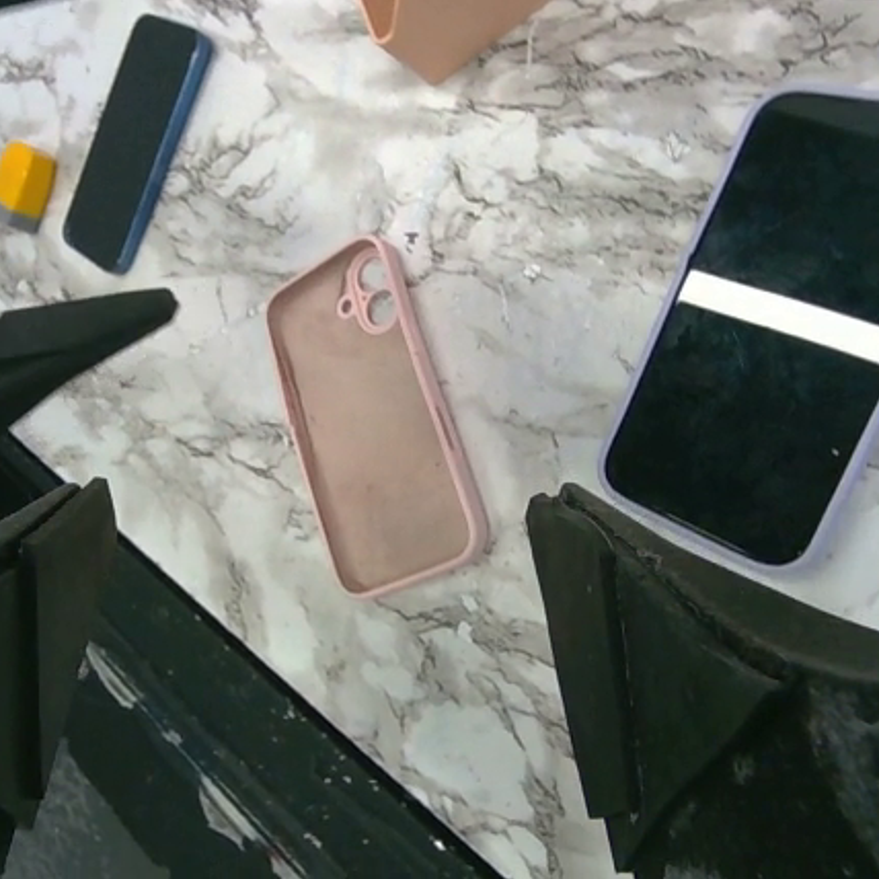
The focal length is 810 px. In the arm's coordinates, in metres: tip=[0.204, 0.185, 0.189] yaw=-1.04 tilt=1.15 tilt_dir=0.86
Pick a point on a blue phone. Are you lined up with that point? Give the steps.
Blue phone: at (167, 56)
Where the gripper would land if lowered straight down: (634, 515)
Gap right in the picture ≈ -0.237 m
Gap up in the picture ≈ 0.266 m
Picture right, in the arm's axes = (cos(yaw), sin(yaw)) = (cos(-1.04), sin(-1.04)) = (0.506, -0.862)
Picture up, in the arm's axes = (-sin(yaw), cos(yaw)) = (0.862, 0.506)
Move = gap right × picture right + gap up × picture up = -0.237 × (0.506, -0.862) + 0.266 × (0.862, 0.506) = (0.109, 0.339) m
New position = tip + move = (0.204, 0.185) + (0.109, 0.339) = (0.313, 0.524) m
Distance to move = √(0.109² + 0.339²) = 0.356 m
Lined up (within 0.02 m)? 0.356 ≥ 0.02, so no
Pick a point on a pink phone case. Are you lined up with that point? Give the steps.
Pink phone case: at (385, 467)
Where the gripper would land if lowered straight down: (634, 515)
Gap right in the picture ≈ -0.106 m
Gap up in the picture ≈ 0.025 m
Picture right, in the arm's axes = (cos(yaw), sin(yaw)) = (cos(-1.04), sin(-1.04)) = (0.506, -0.862)
Picture up, in the arm's axes = (-sin(yaw), cos(yaw)) = (0.862, 0.506)
Move = gap right × picture right + gap up × picture up = -0.106 × (0.506, -0.862) + 0.025 × (0.862, 0.506) = (-0.032, 0.104) m
New position = tip + move = (0.204, 0.185) + (-0.032, 0.104) = (0.172, 0.289) m
Distance to move = √((-0.032)² + 0.104²) = 0.109 m
Lined up (within 0.02 m)? 0.109 ≥ 0.02, so no
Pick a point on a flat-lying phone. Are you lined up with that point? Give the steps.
Flat-lying phone: at (847, 206)
Where the gripper would land if lowered straight down: (634, 515)
Gap right in the picture ≈ 0.078 m
Gap up in the picture ≈ 0.092 m
Picture right, in the arm's axes = (cos(yaw), sin(yaw)) = (cos(-1.04), sin(-1.04)) = (0.506, -0.862)
Picture up, in the arm's axes = (-sin(yaw), cos(yaw)) = (0.862, 0.506)
Move = gap right × picture right + gap up × picture up = 0.078 × (0.506, -0.862) + 0.092 × (0.862, 0.506) = (0.119, -0.021) m
New position = tip + move = (0.204, 0.185) + (0.119, -0.021) = (0.323, 0.164) m
Distance to move = √(0.119² + (-0.021)²) = 0.121 m
Lined up (within 0.02 m)? 0.121 ≥ 0.02, so no
